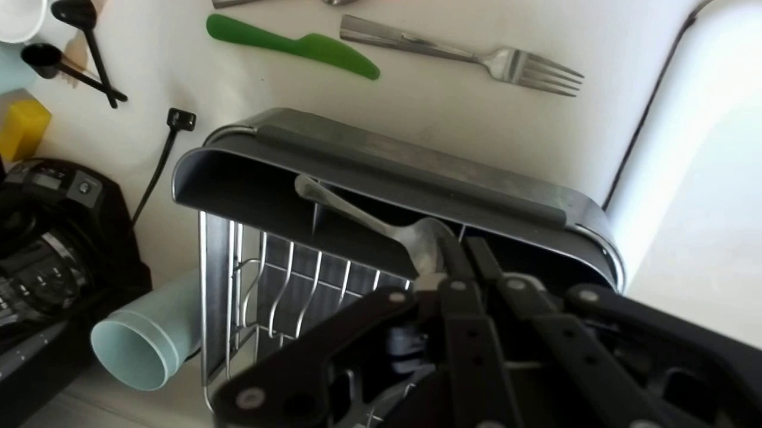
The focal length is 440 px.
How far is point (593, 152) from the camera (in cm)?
36.5
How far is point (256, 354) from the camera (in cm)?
53.5
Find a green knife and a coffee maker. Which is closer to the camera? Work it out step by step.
Green knife: pixel (297, 48), depth ~ 40.1 cm
Coffee maker: pixel (100, 201), depth ~ 52.2 cm
Depths: 40.1 < 52.2
Answer: green knife
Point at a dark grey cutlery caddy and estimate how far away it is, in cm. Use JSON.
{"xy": [505, 223], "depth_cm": 26.2}
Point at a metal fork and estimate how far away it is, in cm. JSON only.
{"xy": [511, 66], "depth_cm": 35.6}
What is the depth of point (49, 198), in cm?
51.9
